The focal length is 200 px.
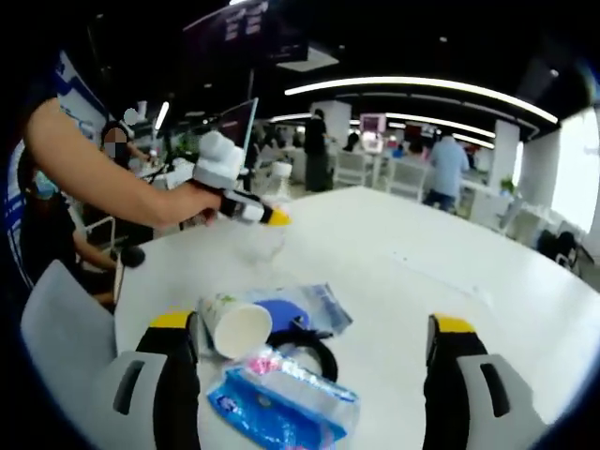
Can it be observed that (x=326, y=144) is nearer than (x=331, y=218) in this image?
No

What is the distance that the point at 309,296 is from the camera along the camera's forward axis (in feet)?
1.024

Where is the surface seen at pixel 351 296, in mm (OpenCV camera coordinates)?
(74, 121, 331)

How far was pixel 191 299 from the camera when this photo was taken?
29.1cm

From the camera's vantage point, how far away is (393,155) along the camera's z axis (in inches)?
174.10

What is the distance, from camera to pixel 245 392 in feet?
0.454

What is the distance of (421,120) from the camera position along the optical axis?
4.313 m

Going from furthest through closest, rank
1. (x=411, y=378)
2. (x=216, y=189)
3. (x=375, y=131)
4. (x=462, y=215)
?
(x=375, y=131), (x=462, y=215), (x=216, y=189), (x=411, y=378)

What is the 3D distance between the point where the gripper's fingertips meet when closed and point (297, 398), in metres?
0.104

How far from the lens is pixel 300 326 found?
0.801 feet

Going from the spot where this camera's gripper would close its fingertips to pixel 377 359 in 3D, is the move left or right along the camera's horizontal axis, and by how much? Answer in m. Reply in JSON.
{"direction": "right", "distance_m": 0.080}

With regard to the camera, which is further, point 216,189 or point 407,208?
point 407,208

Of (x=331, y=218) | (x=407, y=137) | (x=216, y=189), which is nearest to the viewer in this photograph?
(x=216, y=189)

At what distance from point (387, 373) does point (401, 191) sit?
2.544 metres

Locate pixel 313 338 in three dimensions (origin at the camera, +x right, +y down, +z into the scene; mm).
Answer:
(5, 144, 229)

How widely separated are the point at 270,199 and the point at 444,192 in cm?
255.2

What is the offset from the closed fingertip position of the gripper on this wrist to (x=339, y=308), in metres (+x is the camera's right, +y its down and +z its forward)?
(0.034, 0.064, 0.146)

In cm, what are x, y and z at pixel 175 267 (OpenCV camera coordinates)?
(-29.7, 8.8, 36.4)

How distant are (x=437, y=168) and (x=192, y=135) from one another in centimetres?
563.4

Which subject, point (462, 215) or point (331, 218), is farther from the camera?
point (462, 215)

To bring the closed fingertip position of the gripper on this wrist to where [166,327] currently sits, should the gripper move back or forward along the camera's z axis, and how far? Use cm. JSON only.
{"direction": "back", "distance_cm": 5.8}

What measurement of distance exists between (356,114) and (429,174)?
4047 millimetres

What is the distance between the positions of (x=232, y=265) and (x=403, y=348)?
35.8 cm

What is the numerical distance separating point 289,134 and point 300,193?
83.08 inches

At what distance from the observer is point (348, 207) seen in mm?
765

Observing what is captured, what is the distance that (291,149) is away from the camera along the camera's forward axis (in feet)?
13.866

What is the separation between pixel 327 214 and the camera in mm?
690
